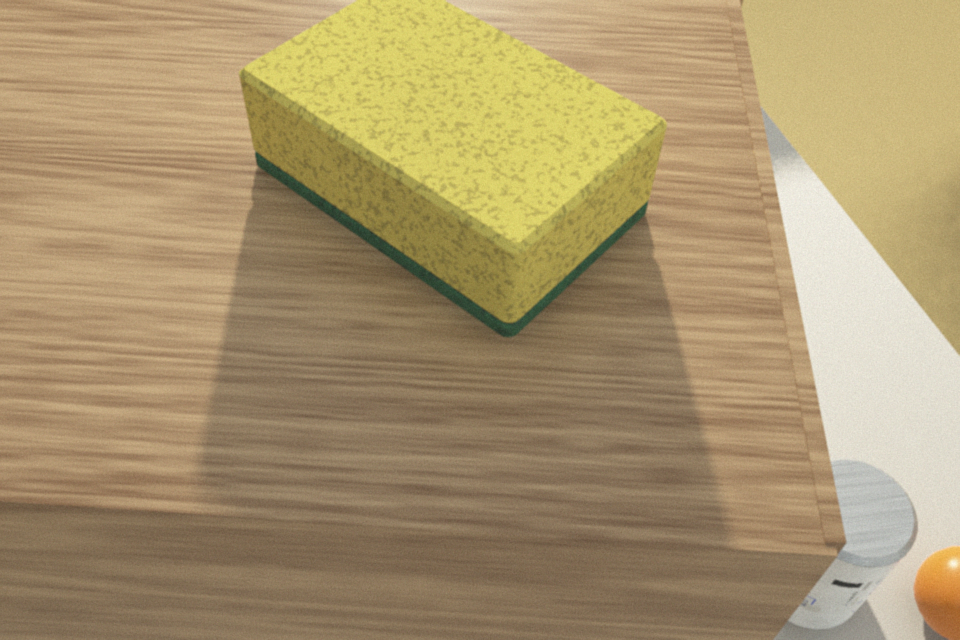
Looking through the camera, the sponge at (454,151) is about 27.1 centimetres away.
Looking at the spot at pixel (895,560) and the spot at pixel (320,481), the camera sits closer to the spot at pixel (320,481).
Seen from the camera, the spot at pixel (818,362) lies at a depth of 79.2 centimetres.
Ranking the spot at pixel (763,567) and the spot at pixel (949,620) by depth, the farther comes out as the spot at pixel (949,620).
